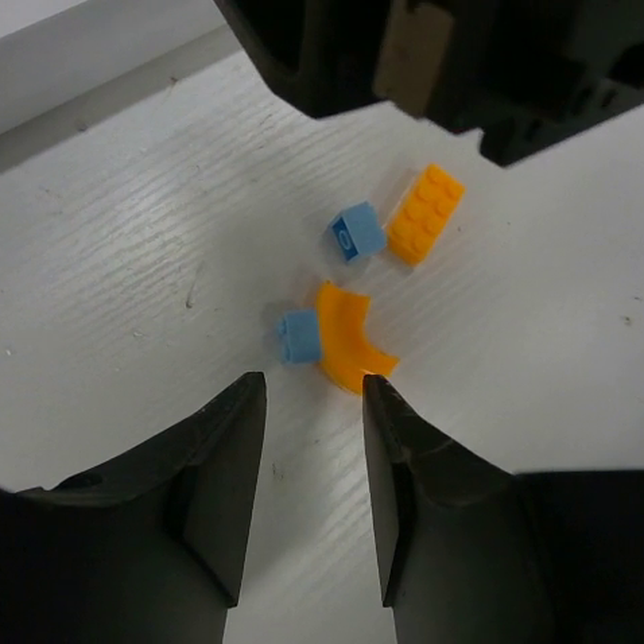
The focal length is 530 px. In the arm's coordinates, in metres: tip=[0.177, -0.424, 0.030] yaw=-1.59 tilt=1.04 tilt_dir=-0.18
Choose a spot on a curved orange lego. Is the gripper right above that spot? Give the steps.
Curved orange lego: at (352, 357)
Where the gripper would land: (303, 387)
Error right in the image ~ 0.014 m
Error up in the image ~ 0.009 m
Image right, in the arm's axes = (cos(yaw), sin(yaw)) = (cos(-1.59), sin(-1.59)) = (-0.019, -1.000)
Image up, in the arm's axes = (-sin(yaw), cos(yaw)) = (1.000, -0.019)
Move = error right * image right + error up * image up = 0.014 * (-0.019, -1.000) + 0.009 * (1.000, -0.019) = (0.009, -0.014) m
Goal = tip + move = (0.177, -0.424) + (0.009, -0.014) = (0.186, -0.438) m
Length of the move = sqrt(0.009**2 + (-0.014)**2) = 0.017 m
Lined up (within 0.02 m)? 0.017 < 0.02, so yes
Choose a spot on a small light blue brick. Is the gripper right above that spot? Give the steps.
Small light blue brick: at (360, 236)
Where the gripper would land: (303, 387)
Error right in the image ~ 0.015 m
Error up in the image ~ 0.047 m
Image right, in the arm's axes = (cos(yaw), sin(yaw)) = (cos(-1.59), sin(-1.59)) = (-0.019, -1.000)
Image up, in the arm's axes = (-sin(yaw), cos(yaw)) = (1.000, -0.019)
Move = error right * image right + error up * image up = 0.015 * (-0.019, -1.000) + 0.047 * (1.000, -0.019) = (0.047, -0.016) m
Goal = tip + move = (0.177, -0.424) + (0.047, -0.016) = (0.224, -0.440) m
Length of the move = sqrt(0.047**2 + (-0.016)**2) = 0.050 m
Lined up (within 0.02 m)? 0.050 >= 0.02, so no
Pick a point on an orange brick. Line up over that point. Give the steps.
Orange brick: at (429, 205)
Where the gripper would land: (303, 387)
Error right in the image ~ 0.041 m
Error up in the image ~ 0.062 m
Image right, in the arm's axes = (cos(yaw), sin(yaw)) = (cos(-1.59), sin(-1.59)) = (-0.019, -1.000)
Image up, in the arm's axes = (-sin(yaw), cos(yaw)) = (1.000, -0.019)
Move = error right * image right + error up * image up = 0.041 * (-0.019, -1.000) + 0.062 * (1.000, -0.019) = (0.061, -0.042) m
Goal = tip + move = (0.177, -0.424) + (0.061, -0.042) = (0.238, -0.466) m
Length of the move = sqrt(0.061**2 + (-0.042)**2) = 0.074 m
Lined up before moving (within 0.02 m)? 0.074 >= 0.02, so no
